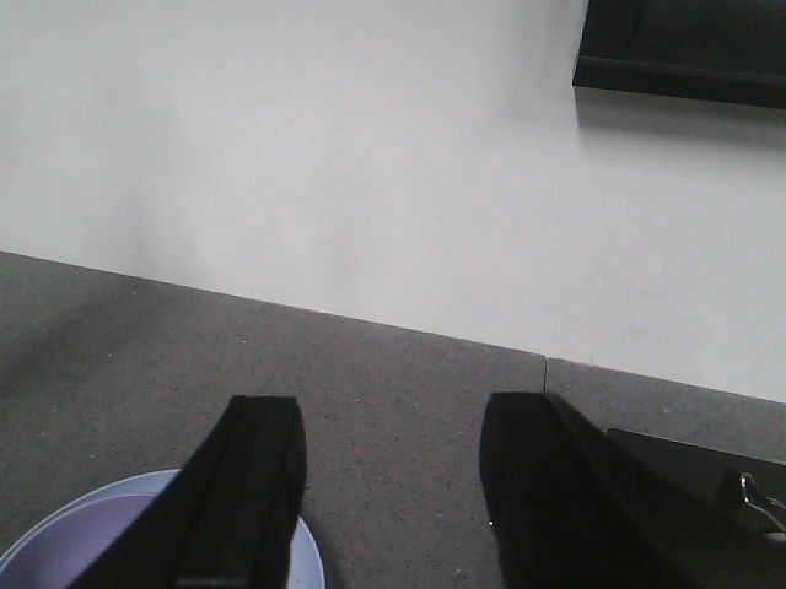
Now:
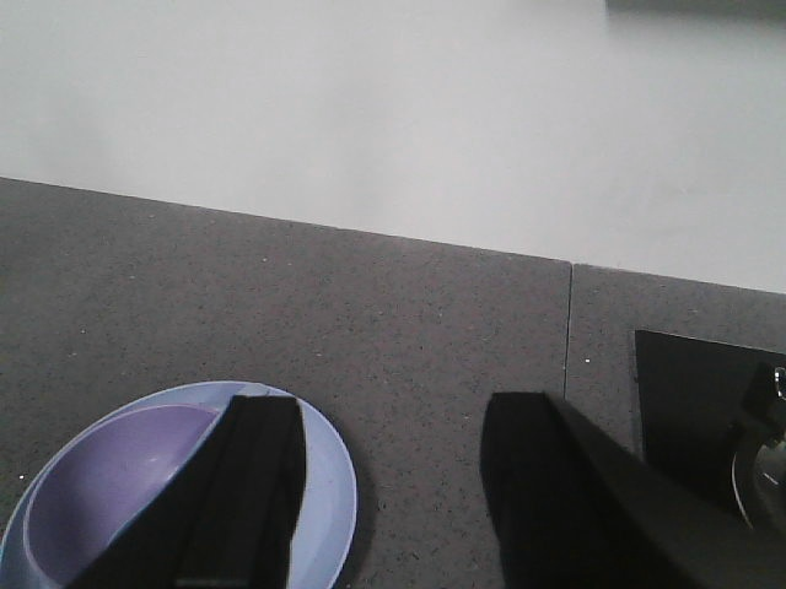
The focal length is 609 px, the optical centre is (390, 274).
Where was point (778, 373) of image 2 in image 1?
[744, 479]
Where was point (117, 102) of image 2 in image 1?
[110, 183]
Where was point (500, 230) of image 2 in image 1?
[477, 321]
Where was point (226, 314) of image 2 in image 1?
[201, 397]
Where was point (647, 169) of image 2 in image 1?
[617, 271]
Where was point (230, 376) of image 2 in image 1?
hidden
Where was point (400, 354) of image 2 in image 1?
[375, 444]
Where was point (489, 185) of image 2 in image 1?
[467, 278]
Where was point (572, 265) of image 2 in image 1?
[547, 359]
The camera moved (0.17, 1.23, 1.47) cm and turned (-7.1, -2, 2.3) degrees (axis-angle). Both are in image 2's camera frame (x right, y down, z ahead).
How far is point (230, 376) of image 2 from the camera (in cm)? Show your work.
Match in image 1: hidden, so can't triangulate
Depth ≈ 54.6 cm
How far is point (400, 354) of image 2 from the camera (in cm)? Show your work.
Match in image 1: (375, 444)
Lens distortion: small
Without the rotation = (375, 444) rotated by (7.1, 2, -2.3) degrees = (402, 365)
Shift in y = 365 - 354 = 11 px
Pixels from centre = 365 - 274 = 91 px
Depth = (focal length × move down - pixels from centre × move ahead) / shift = (609 × 1.23 - 91 × 1.47) / 11 = (749.07 - 133.77) / 11 = 615.3 / 11 = 55.9 cm
